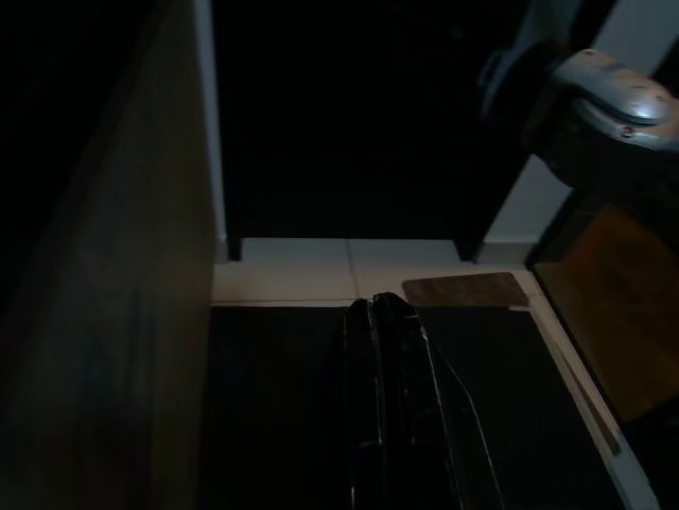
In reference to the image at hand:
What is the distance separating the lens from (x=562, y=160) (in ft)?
0.76

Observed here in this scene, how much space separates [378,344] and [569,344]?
3.563 feet

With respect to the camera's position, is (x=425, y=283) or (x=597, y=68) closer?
(x=597, y=68)

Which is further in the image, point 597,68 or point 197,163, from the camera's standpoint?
point 197,163

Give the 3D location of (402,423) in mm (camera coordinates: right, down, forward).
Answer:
(9, 27, 68)

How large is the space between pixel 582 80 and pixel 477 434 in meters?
0.21

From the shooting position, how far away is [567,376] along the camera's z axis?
3.115 feet

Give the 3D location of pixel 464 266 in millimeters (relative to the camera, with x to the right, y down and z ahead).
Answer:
(324, 37, 1149)

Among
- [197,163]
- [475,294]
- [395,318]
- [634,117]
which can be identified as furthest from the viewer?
[475,294]

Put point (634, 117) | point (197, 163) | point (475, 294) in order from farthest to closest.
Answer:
point (475, 294) > point (197, 163) > point (634, 117)

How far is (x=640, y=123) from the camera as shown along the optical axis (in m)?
0.20

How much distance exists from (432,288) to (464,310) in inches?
4.15

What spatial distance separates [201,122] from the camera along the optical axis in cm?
81.2

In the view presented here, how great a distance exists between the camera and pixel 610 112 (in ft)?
0.67

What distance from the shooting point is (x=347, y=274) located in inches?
42.75

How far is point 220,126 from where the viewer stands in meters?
0.87

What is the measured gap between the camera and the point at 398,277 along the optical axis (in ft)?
3.60

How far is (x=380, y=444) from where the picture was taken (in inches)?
2.60

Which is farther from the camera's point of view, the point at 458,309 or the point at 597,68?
the point at 458,309

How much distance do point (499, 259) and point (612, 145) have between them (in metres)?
1.02

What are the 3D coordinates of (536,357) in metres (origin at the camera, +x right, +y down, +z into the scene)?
(0.432, 0.235, 0.956)

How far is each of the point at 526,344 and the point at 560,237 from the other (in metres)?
0.35
